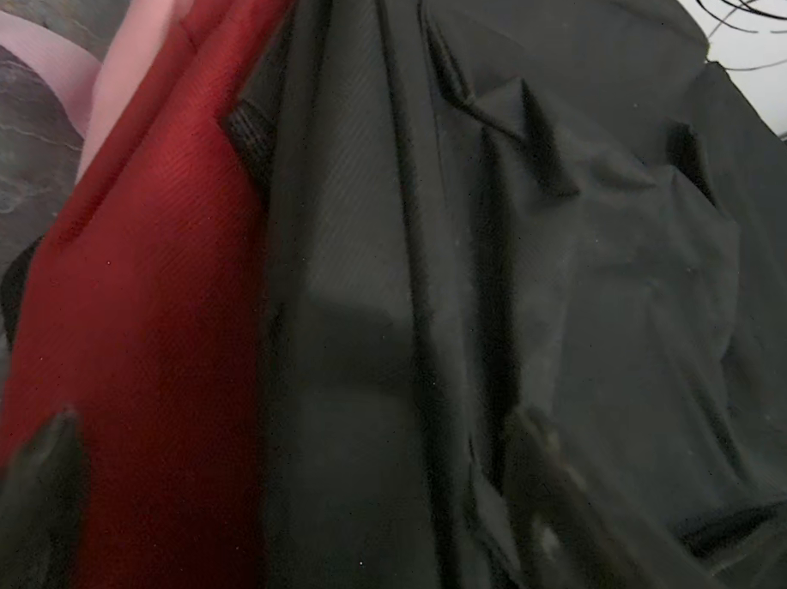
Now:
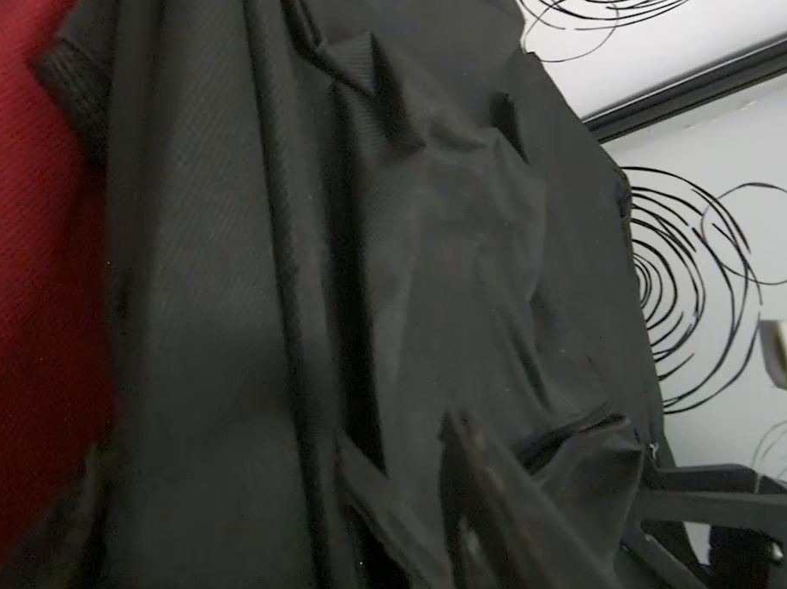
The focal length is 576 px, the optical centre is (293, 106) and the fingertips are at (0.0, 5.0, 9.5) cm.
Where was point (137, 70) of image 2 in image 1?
[296, 132]
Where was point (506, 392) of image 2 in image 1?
[689, 455]
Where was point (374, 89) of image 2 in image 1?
[525, 135]
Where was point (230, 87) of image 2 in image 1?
[373, 148]
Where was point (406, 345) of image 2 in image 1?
[558, 394]
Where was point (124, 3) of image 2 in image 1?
[290, 70]
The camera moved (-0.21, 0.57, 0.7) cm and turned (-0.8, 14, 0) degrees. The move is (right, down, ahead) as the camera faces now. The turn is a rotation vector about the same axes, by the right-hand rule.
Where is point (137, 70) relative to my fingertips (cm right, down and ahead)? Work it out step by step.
Same point in image 1: (296, 132)
Lens distortion: small, but non-square pixels can throw off triangulation
Depth by eye ≈ 11.3 cm
Right of the camera = (x - centre x) · depth / focal length = (137 - 293) · 11.3 / 576 = -3.1 cm
Down from the camera = (y - centre y) · depth / focal length = (70 - 106) · 11.3 / 576 = -0.7 cm
From the fingertips = (right, down, depth) - fingertips = (-3.1, -0.7, 11.3) - (0.0, 5.0, 9.5) = (-3.1, -5.7, 1.8) cm
Between the fingers? no
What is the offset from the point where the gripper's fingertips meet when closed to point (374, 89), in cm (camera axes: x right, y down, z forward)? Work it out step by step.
Same point in image 1: (525, 135)
Lens distortion: small, but non-square pixels can throw off triangulation
Depth by eye ≈ 16.3 cm
Right of the camera = (x - centre x) · depth / focal length = (374 - 293) · 16.3 / 576 = 2.3 cm
Down from the camera = (y - centre y) · depth / focal length = (89 - 106) · 16.3 / 576 = -0.5 cm
From the fingertips = (right, down, depth) - fingertips = (2.3, -0.5, 16.3) - (0.0, 5.0, 9.5) = (2.3, -5.5, 6.8) cm
Between the fingers? no
